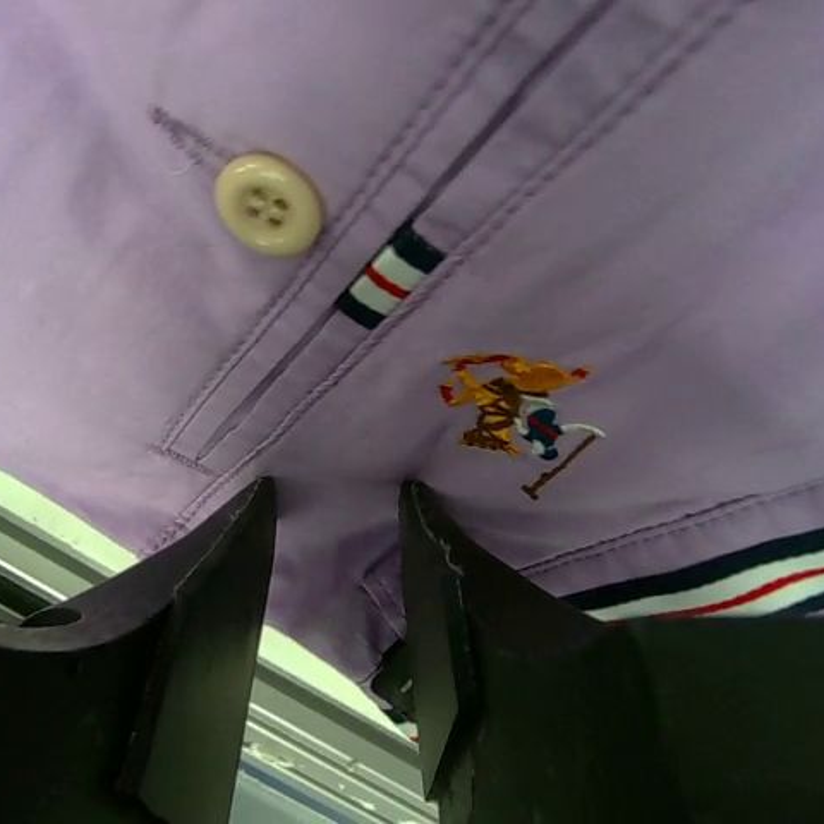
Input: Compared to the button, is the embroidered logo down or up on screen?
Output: down
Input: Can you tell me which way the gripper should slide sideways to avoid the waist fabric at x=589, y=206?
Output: left
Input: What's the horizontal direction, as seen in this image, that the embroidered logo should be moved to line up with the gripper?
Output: left
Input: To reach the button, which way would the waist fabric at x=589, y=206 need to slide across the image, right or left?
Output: left
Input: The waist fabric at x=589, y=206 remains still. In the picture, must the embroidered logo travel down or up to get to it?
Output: up
